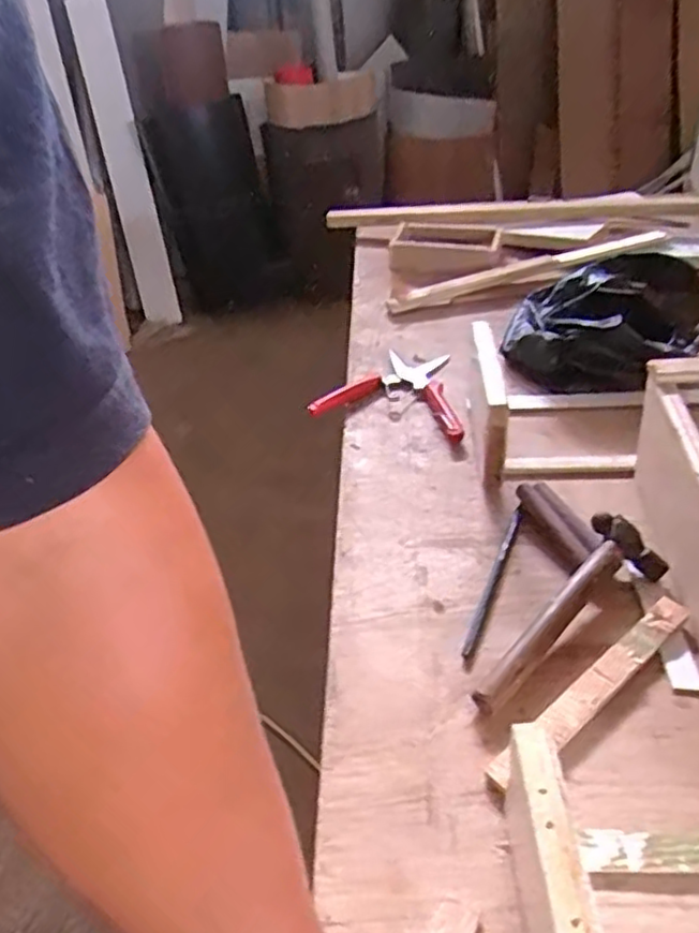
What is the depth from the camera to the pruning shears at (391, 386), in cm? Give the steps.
Edges: (307, 406), (463, 438)
Actual size parallel to the image plane ≈ 16.2 cm
Size in pixels = √((463 − 307)² + (438 − 406)²) = 159 px
Focal length ≈ 730 px
Distance from the camera = focal length × actual size / size in pixels = 730 × 16.2 / 159 = 74.4 cm
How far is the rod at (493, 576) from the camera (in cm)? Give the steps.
Edges: (520, 505), (464, 663)
Actual size parallel to the image plane ≈ 12.7 cm
Size in pixels = √((520 − 464)² + (663 − 505)²) = 168 px
Distance from the camera = focal length × actual size / size in pixels = 730 × 12.7 / 168 = 55.2 cm
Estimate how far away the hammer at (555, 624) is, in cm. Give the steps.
Edges: (471, 698), (654, 551)
Actual size parallel to the image plane ≈ 16.1 cm
Size in pixels = √((654 − 471)² + (698 − 551)²) = 235 px
Distance from the camera = focal length × actual size / size in pixels = 730 × 16.1 / 235 = 50.0 cm
